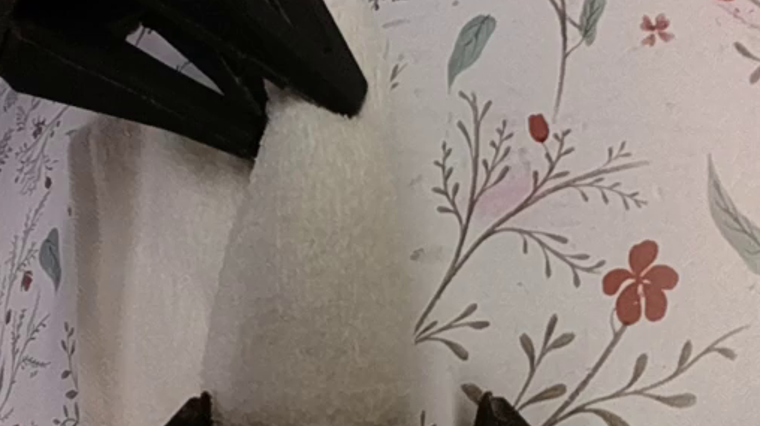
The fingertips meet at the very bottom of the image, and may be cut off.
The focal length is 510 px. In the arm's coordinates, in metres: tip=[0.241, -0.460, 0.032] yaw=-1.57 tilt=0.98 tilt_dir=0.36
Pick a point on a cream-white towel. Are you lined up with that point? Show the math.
Cream-white towel: at (308, 369)
Where the gripper would land if lowered straight down: (348, 422)
Error right in the picture ≈ -0.004 m
Error up in the picture ≈ 0.011 m
Picture right, in the arm's axes = (cos(yaw), sin(yaw)) = (cos(-1.57), sin(-1.57)) = (0.001, -1.000)
Picture up, in the arm's axes = (-sin(yaw), cos(yaw)) = (1.000, 0.001)
Move = error right · picture right + error up · picture up = -0.004 · (0.001, -1.000) + 0.011 · (1.000, 0.001) = (0.011, 0.004) m
Target = tip + move = (0.241, -0.460) + (0.011, 0.004) = (0.252, -0.456) m
Length of the move = √(0.011² + 0.004²) = 0.012 m
Lined up (within 0.02 m)? 0.012 < 0.02, so yes
